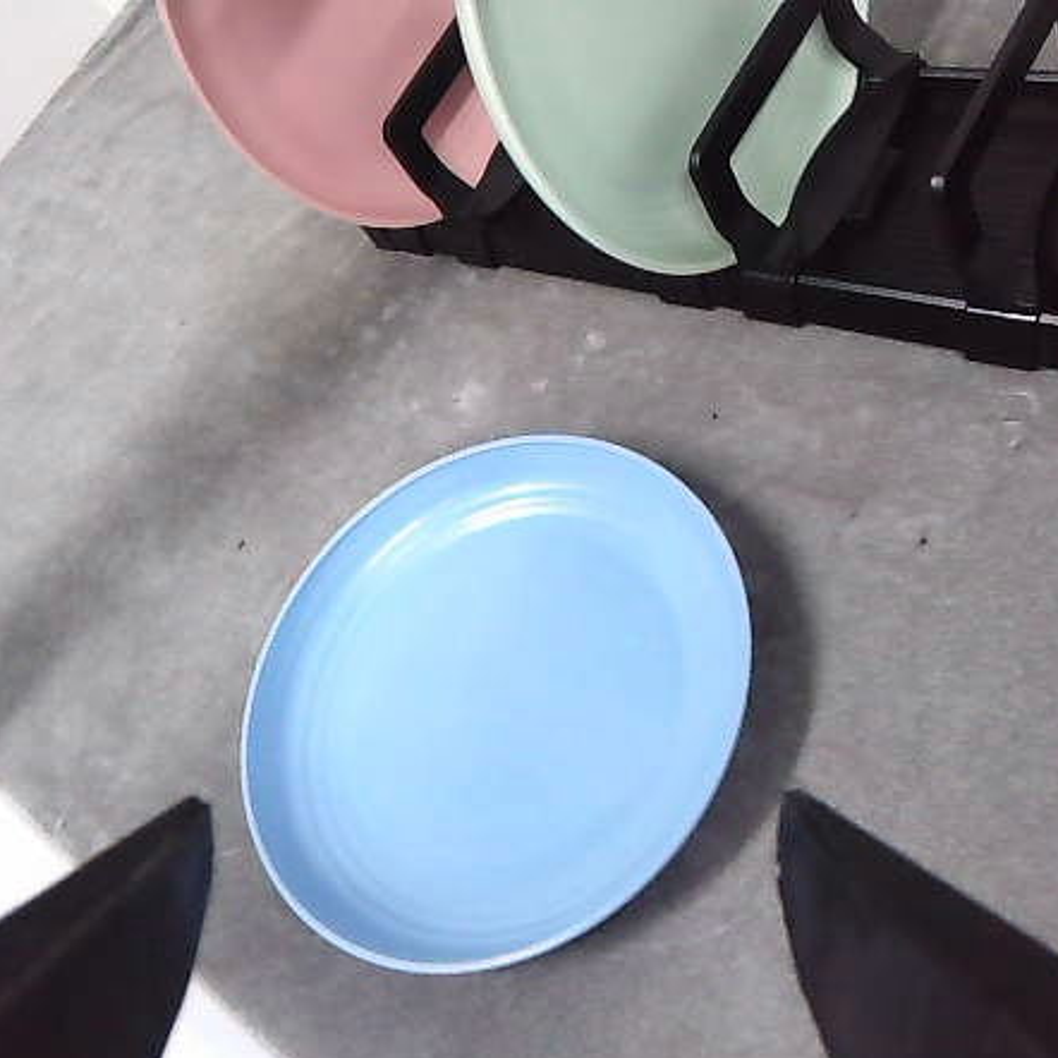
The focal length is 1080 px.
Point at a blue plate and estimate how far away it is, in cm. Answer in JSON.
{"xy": [501, 692], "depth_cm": 39.2}
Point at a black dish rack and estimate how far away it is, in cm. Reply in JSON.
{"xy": [1016, 216], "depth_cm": 37.3}
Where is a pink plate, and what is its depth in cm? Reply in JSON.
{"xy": [305, 77], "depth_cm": 49.4}
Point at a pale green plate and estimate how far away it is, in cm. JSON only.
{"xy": [602, 89], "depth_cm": 38.5}
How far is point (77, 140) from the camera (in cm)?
80.0
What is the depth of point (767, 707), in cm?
35.1
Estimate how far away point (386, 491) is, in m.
0.44
